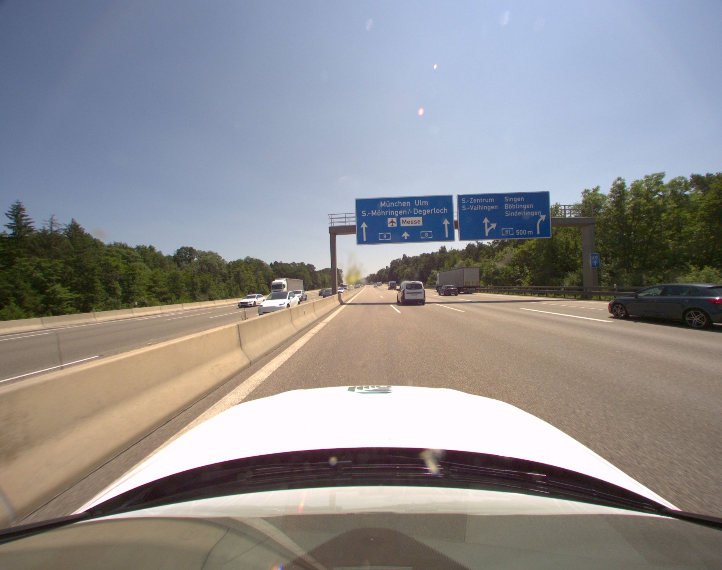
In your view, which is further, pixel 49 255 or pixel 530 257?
pixel 49 255

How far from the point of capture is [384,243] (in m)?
24.6

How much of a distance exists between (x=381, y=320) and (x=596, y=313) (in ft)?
33.6

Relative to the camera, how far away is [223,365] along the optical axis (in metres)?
4.40

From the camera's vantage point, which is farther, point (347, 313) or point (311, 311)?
point (347, 313)

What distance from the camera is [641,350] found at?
584 centimetres

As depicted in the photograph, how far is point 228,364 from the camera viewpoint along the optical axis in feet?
14.9

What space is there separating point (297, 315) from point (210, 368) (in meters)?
5.25

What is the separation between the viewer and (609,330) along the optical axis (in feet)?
27.0

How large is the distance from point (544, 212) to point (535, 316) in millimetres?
16954

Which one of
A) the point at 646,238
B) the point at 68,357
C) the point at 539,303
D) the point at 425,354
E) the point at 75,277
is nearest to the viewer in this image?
the point at 425,354

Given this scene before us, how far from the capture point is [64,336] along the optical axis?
13.7 metres

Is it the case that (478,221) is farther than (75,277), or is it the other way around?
(75,277)

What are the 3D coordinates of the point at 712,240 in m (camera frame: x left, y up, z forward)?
(-31.04, 3.78, 24.21)

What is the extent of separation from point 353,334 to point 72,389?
21.0 feet

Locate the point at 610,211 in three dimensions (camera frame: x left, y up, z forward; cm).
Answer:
(-2700, 784, 2980)

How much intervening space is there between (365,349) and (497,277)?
4730 centimetres

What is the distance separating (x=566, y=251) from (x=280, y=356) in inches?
1700

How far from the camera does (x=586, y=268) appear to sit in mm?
25526

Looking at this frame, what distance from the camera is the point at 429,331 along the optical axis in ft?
28.5

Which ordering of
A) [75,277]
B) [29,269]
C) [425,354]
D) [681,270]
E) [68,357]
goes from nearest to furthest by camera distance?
[425,354], [68,357], [681,270], [29,269], [75,277]

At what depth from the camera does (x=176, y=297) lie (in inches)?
2607

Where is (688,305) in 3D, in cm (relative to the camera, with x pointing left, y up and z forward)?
(-1045, -70, 877)
